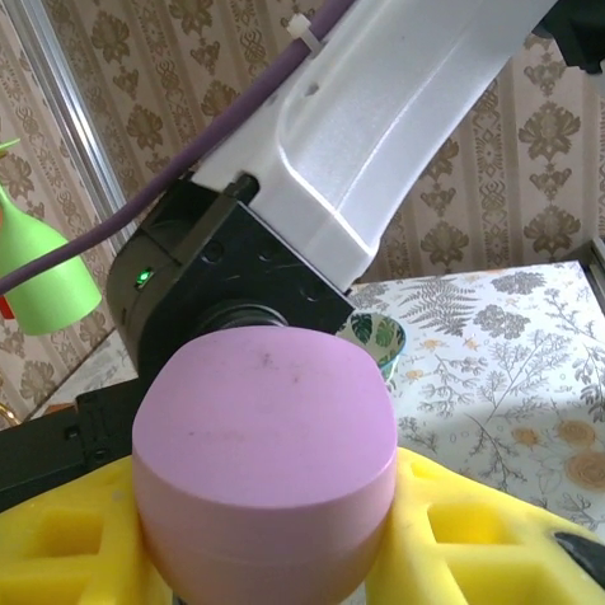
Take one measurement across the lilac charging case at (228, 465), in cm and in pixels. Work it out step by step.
Real span ≈ 3.5 cm
Edge pixels: (134, 465), (394, 465)
Span in pixels = 394 - 134 = 260 px
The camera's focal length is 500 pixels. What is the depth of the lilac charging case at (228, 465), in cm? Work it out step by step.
Distance from the camera = focal length · real span / span in pixels = 500 · 3.5 / 260 = 6.7 cm
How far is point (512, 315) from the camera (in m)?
0.572
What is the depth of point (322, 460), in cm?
6.4
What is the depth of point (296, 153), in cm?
15.1
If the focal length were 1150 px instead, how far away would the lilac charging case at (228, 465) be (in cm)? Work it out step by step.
Distance from the camera = focal length · real span / span in pixels = 1150 · 3.5 / 260 = 15.5 cm
